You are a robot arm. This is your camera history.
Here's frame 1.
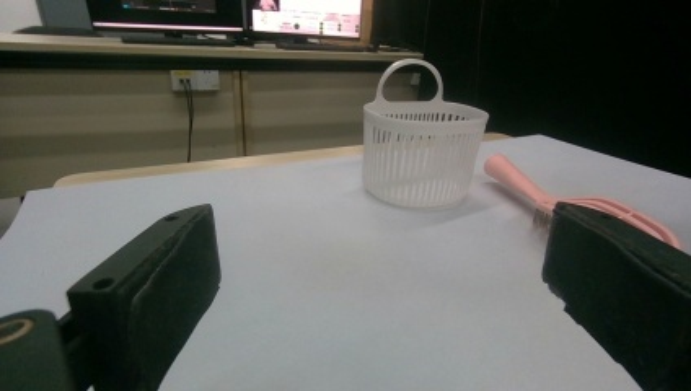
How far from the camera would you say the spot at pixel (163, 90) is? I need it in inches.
50.8
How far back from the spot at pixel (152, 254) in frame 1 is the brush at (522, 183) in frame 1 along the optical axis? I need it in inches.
12.9
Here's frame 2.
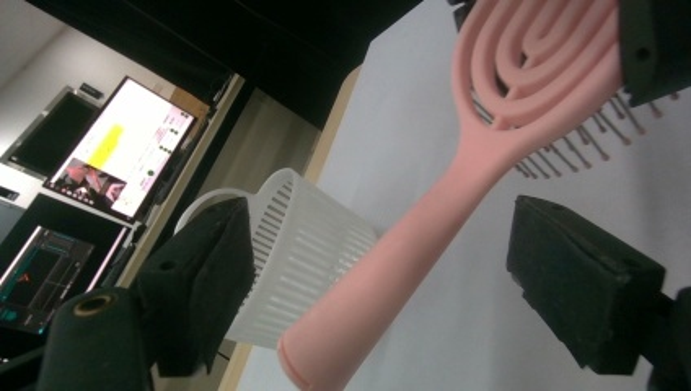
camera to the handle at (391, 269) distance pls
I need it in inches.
4.6
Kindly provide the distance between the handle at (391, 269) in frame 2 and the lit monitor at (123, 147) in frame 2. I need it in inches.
70.9
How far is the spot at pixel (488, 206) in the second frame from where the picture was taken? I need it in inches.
9.2
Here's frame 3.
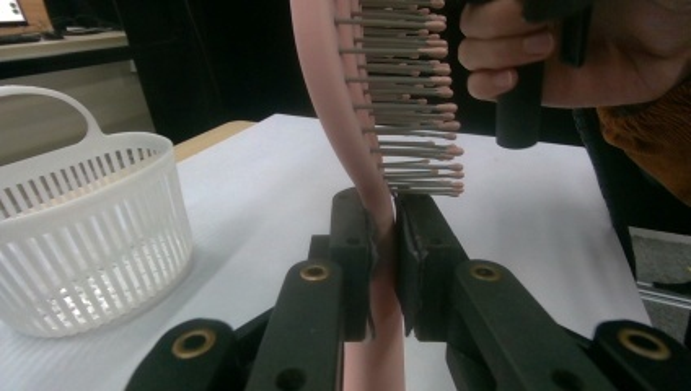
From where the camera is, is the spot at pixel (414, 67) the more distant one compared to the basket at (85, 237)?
No.
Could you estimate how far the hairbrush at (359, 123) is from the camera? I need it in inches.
3.1
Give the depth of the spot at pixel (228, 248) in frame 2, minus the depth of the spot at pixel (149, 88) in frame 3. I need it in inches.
-45.3
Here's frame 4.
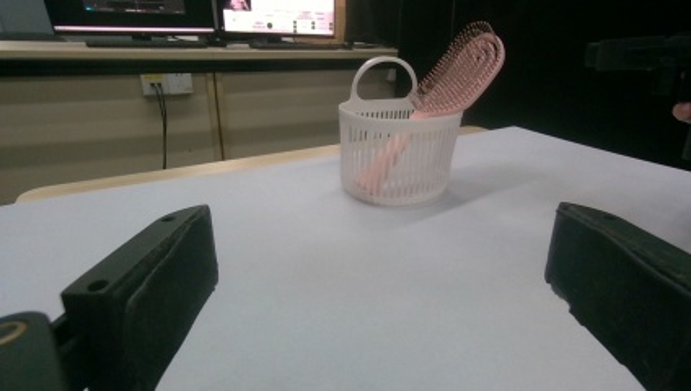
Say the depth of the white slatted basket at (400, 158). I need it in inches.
13.4
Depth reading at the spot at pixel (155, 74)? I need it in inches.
49.2
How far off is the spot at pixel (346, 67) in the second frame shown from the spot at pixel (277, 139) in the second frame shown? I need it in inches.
18.5
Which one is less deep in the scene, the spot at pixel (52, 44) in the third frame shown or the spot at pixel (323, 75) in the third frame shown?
spot at pixel (323, 75) in the third frame shown
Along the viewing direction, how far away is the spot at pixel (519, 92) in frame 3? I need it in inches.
7.4
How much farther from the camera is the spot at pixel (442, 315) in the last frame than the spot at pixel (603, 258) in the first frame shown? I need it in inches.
6.3
